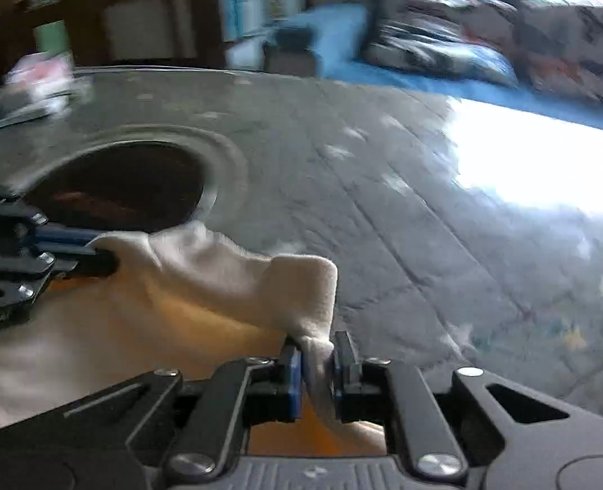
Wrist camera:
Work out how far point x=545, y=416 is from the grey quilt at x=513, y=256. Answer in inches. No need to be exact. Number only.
9
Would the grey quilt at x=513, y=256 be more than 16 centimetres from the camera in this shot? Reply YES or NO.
YES
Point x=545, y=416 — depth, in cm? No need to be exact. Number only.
7
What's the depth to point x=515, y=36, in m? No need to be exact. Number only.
1.47
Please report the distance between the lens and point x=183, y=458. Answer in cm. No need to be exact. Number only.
6
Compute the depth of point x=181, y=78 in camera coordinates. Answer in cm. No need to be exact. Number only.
61
